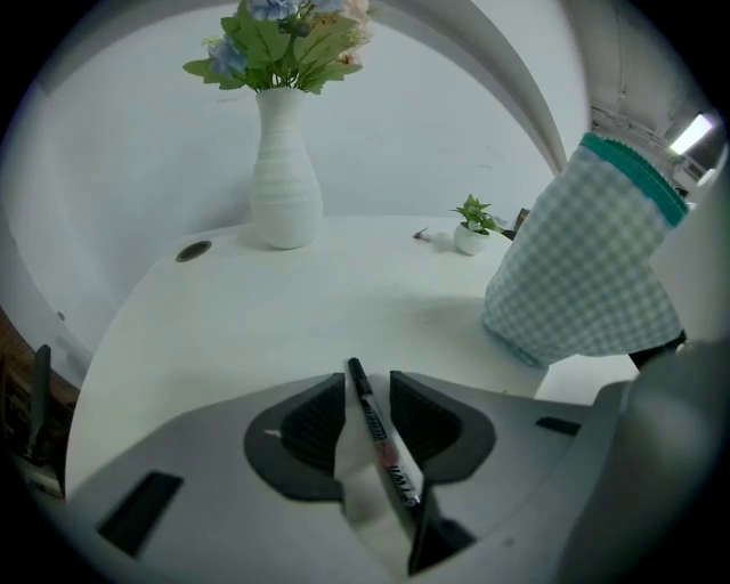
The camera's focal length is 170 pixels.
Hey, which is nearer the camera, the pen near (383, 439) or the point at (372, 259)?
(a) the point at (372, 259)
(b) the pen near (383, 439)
(b) the pen near (383, 439)
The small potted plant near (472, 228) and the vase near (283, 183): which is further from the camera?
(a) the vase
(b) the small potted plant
(b) the small potted plant
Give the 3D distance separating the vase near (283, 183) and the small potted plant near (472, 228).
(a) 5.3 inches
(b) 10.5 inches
(b) 10.5 inches
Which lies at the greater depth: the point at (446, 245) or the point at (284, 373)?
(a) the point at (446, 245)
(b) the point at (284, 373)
(a) the point at (446, 245)
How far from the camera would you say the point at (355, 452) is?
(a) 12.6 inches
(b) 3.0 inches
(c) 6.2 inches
(b) 3.0 inches
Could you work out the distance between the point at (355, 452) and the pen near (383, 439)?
0.7 inches
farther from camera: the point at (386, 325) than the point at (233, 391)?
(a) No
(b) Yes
(b) Yes
